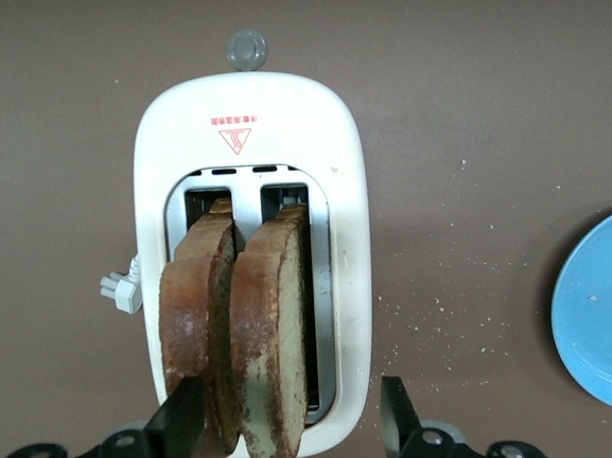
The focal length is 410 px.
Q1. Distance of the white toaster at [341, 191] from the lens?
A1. 21.4 cm

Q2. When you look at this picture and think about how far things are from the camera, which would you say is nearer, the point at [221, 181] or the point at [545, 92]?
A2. the point at [221, 181]

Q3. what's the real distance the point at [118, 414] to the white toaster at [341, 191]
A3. 35.2 cm

